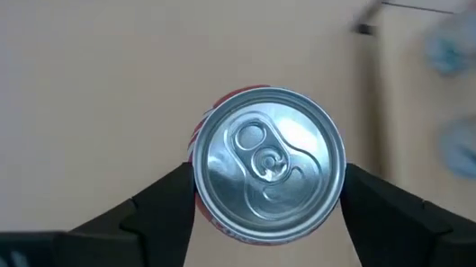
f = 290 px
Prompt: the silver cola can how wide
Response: 2.0 inches.

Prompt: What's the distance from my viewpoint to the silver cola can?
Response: 3.9 inches.

